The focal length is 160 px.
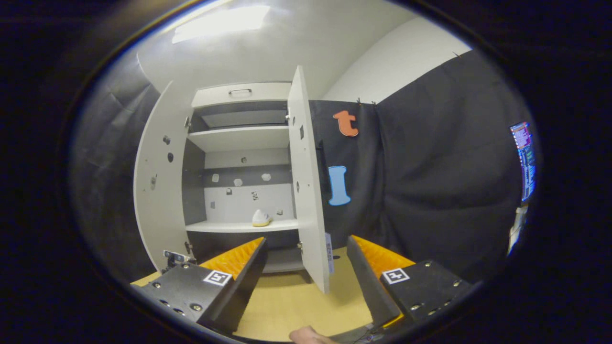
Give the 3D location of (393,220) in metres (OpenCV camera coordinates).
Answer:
(0.680, 0.399, 1.014)

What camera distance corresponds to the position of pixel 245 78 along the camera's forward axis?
1.659 metres

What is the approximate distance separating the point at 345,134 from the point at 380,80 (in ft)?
2.675

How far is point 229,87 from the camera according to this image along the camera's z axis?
588 mm

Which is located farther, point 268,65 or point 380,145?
point 268,65

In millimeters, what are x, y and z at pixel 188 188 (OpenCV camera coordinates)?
(-526, 65, 529)

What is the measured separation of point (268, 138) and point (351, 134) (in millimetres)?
701

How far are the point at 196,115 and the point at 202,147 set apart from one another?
20.7cm

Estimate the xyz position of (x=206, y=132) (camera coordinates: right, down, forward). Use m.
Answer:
(-0.448, -0.221, 0.555)

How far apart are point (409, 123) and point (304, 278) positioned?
49.29 inches

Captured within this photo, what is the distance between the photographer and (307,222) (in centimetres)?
38.9

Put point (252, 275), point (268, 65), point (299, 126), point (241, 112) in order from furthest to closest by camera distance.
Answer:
point (268, 65) → point (241, 112) → point (299, 126) → point (252, 275)

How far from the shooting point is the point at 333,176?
1072mm

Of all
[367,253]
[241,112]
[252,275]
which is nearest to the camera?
[252,275]

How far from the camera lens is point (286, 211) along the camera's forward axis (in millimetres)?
810

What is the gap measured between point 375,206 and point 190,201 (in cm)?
121.2

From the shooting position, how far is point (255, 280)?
0.091m

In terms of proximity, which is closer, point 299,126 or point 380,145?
point 299,126

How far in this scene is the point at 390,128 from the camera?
1.066 metres

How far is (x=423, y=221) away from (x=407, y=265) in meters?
1.002

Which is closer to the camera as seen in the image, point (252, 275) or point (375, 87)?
point (252, 275)

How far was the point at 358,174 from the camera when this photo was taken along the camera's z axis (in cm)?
109.8

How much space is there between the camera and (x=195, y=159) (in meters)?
0.625
